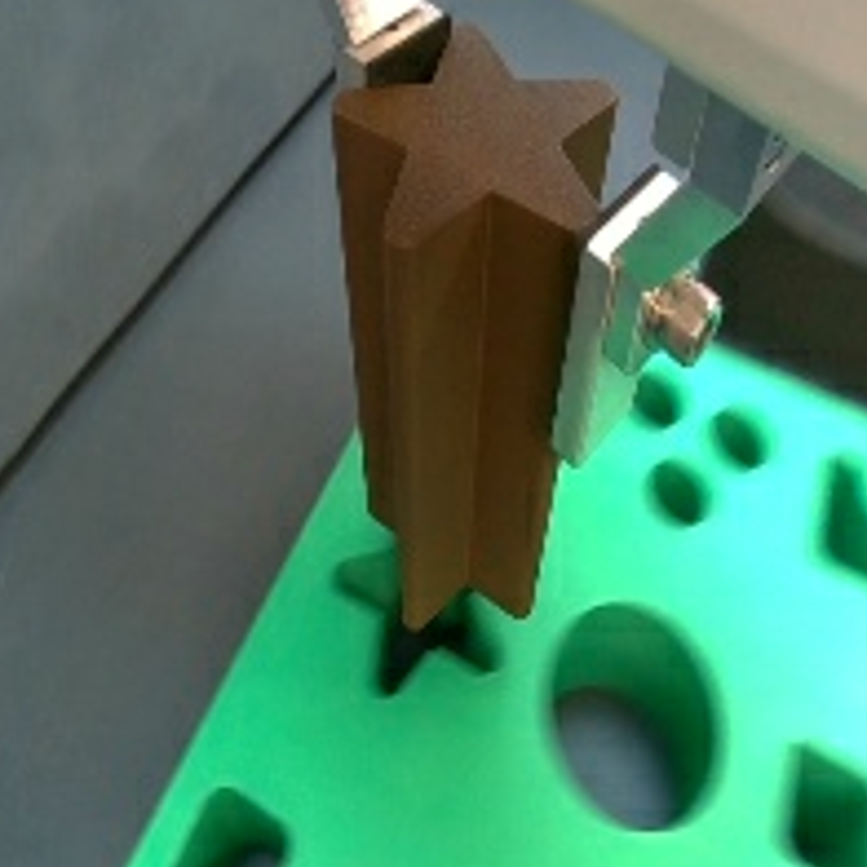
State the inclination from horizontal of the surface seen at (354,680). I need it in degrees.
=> 2
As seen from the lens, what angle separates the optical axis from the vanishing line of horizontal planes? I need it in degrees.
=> 49
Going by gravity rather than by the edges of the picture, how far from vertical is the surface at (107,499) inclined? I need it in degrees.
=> 90
